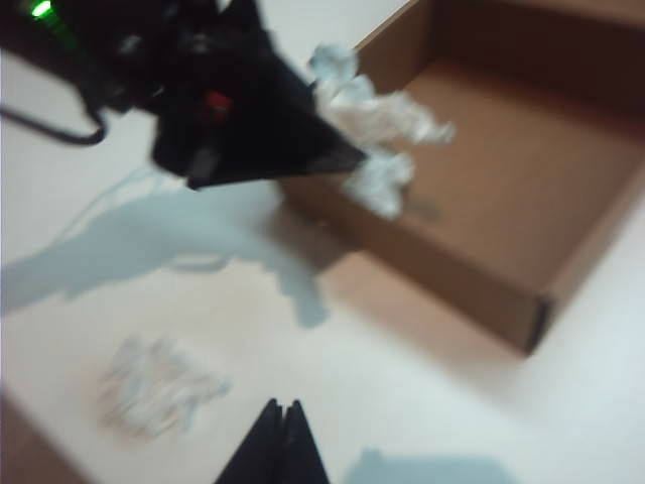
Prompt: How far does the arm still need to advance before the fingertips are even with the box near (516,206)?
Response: ~197 millimeters

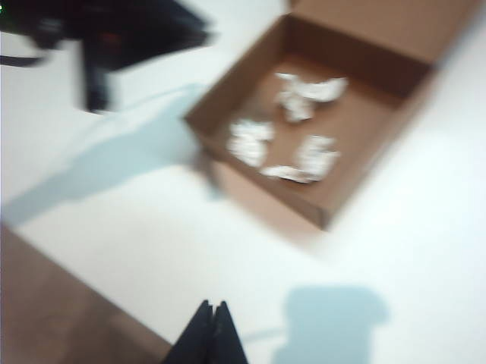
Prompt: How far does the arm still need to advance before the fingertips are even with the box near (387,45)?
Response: ~322 millimeters

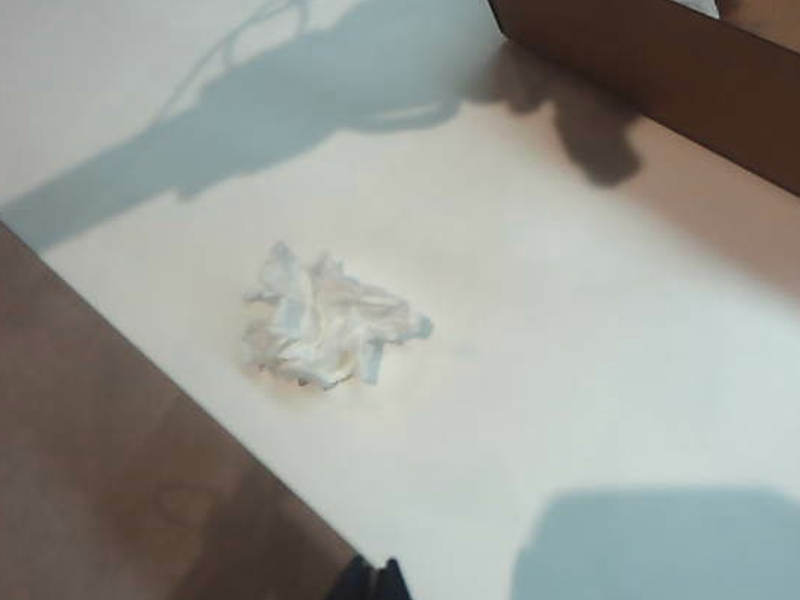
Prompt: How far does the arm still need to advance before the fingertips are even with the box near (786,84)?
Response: ~129 millimeters

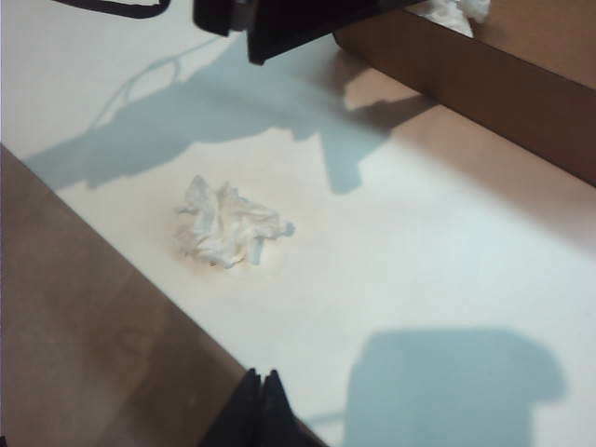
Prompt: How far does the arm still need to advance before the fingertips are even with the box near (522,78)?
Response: ~126 millimeters

